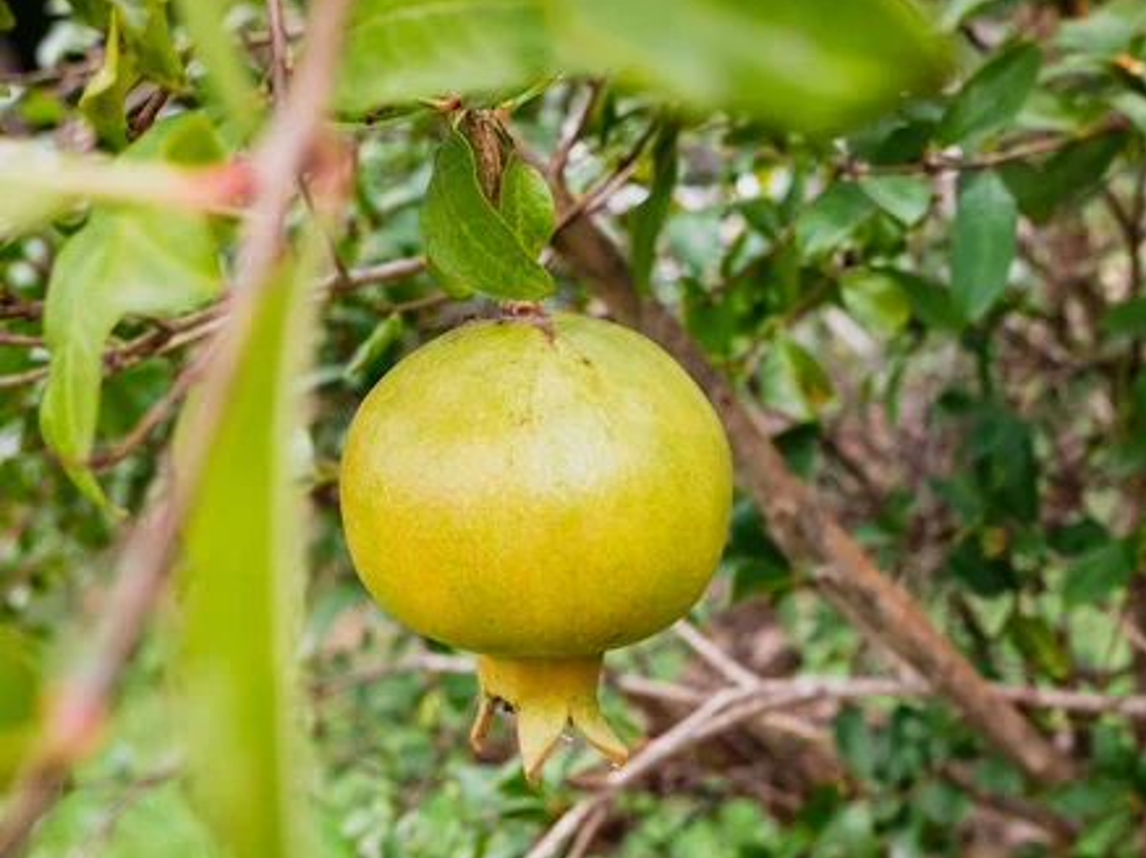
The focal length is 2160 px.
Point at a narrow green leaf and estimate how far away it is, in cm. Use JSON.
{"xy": [482, 228], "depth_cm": 43.9}
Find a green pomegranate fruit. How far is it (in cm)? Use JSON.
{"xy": [540, 508], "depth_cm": 44.5}
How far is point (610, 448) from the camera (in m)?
0.452
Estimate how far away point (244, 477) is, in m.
0.284
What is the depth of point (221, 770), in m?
0.280
